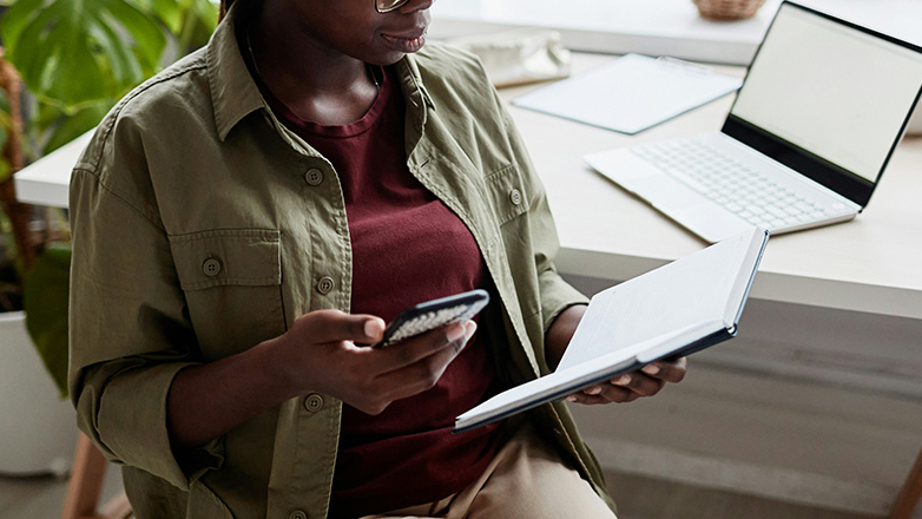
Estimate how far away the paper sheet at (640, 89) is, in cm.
174.7
